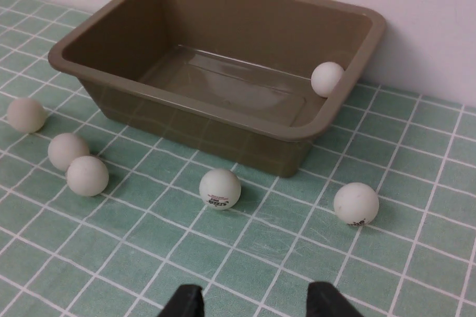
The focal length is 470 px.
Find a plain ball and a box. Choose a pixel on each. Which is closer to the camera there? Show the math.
Plain ball: pixel (87, 176), depth ≈ 46.4 cm
Box: pixel (192, 68), depth ≈ 63.1 cm
Compare the depths: 46.4 < 63.1
Closer: plain ball
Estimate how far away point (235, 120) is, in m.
0.418
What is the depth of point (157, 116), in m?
0.492
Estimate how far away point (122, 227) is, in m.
0.463
